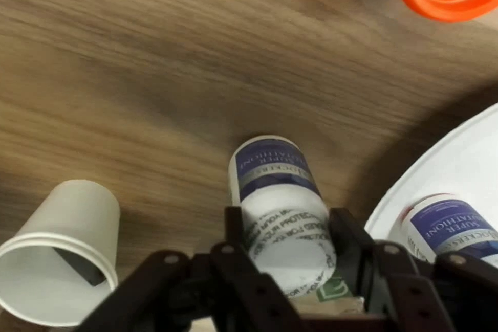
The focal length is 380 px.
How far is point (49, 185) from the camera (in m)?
0.230
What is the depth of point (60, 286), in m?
0.208
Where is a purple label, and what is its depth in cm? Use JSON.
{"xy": [277, 167], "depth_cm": 18.6}
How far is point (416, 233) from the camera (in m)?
0.240
